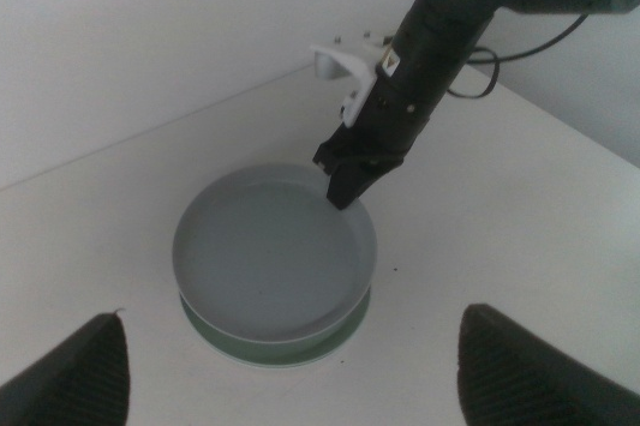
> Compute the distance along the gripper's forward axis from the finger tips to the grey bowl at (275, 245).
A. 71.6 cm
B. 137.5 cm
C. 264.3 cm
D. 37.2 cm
D
